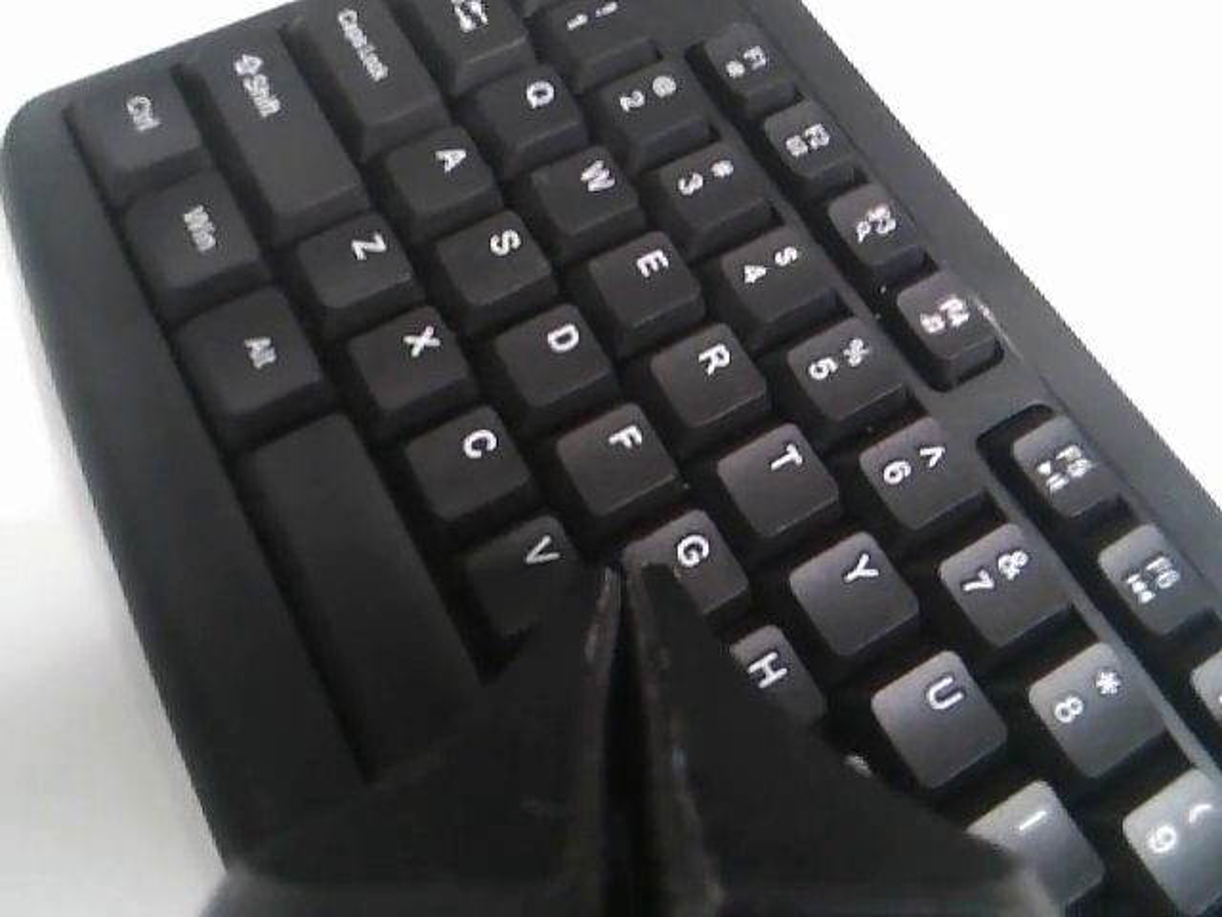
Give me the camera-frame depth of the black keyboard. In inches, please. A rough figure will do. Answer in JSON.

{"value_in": 6}

